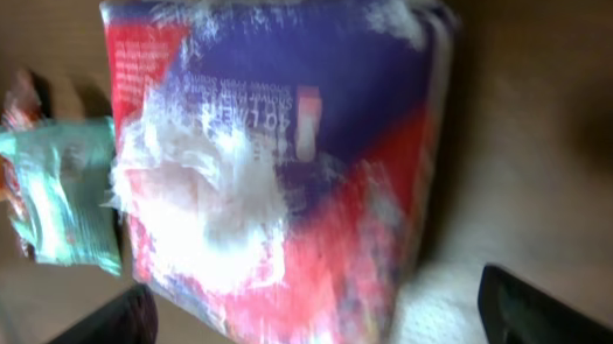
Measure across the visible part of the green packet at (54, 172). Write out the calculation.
Actual span: about 9.9 cm
Edges: (51, 122), (60, 263)
Apparent span = sqrt((60 - 51)^2 + (263 - 122)^2) = 141 px
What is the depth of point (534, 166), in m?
0.127
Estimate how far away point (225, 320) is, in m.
0.150
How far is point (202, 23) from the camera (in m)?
0.128
